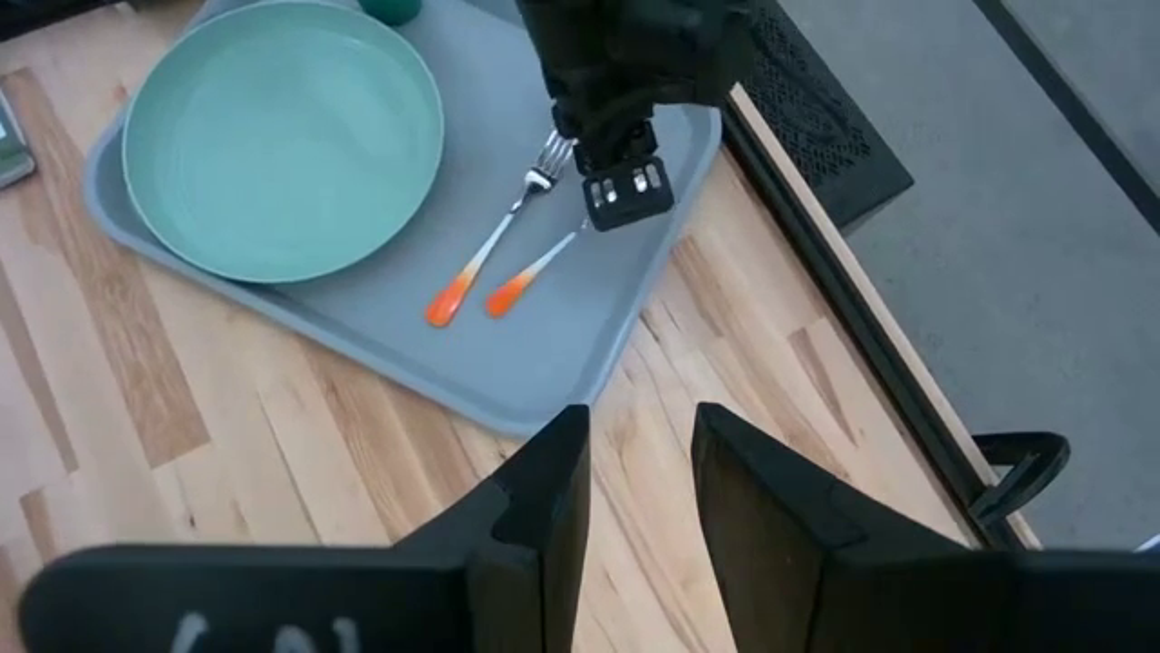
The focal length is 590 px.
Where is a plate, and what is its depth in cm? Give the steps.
Position in the image: (283, 151)
Edge pixels: (124, 142), (441, 142)
Span in the image = 441 - 124 = 317 px
Actual span ≈ 25.6 cm
Distance from the camera = focal length × actual span / span in the image = 590 × 25.6 / 317 = 47.6 cm
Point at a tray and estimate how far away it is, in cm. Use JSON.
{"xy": [517, 365], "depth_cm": 47.5}
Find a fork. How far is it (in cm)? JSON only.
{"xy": [541, 178], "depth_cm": 51.0}
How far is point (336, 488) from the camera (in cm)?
44.5
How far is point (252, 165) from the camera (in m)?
0.50
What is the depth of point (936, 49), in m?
1.65
